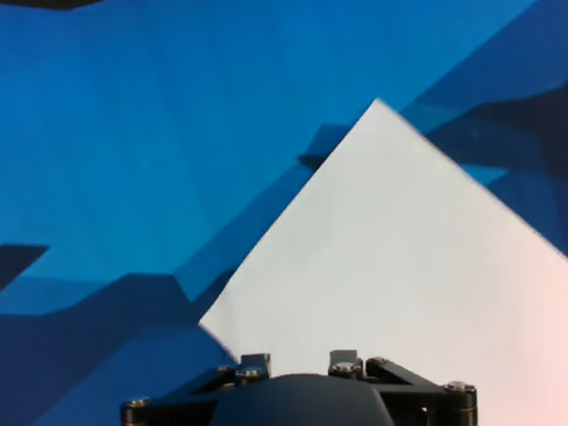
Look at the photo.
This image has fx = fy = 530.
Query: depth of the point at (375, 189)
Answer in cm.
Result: approx. 38.6 cm
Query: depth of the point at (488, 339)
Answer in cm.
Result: approx. 40.0 cm
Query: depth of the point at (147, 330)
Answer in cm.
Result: approx. 38.6 cm
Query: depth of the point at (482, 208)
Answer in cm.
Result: approx. 39.2 cm
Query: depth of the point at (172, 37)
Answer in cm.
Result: approx. 37.0 cm
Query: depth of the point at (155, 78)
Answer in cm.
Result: approx. 37.2 cm
